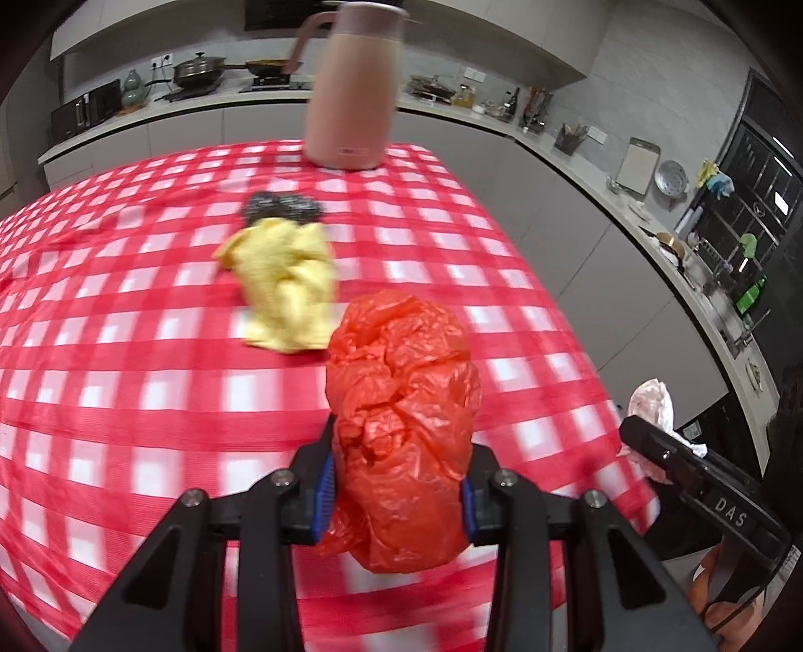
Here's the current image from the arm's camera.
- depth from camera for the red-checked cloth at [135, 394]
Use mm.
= 153
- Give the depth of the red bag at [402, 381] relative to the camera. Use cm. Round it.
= 9
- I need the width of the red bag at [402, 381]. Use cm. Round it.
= 4
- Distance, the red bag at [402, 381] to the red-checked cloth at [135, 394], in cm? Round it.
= 19
